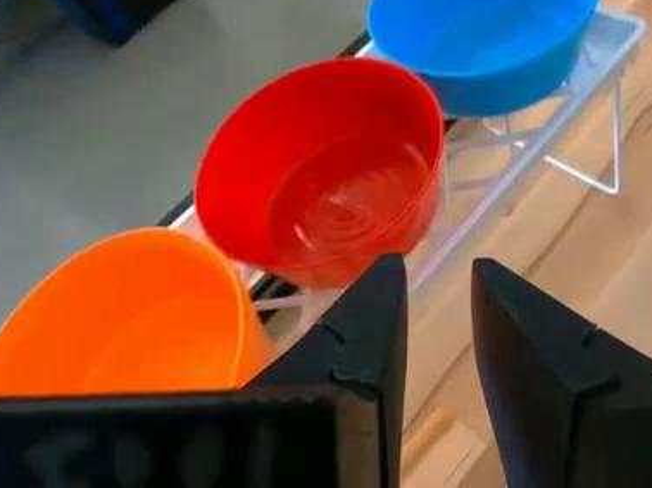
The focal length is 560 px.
Want the blue bowl seen at (490,12) farther from the image centre? Push it from which side, left or right?
Answer: Left
Which half of the frame is the worse place to drop a tool that must not touch the orange bowl seen at (121,318), right or left?
Answer: Left
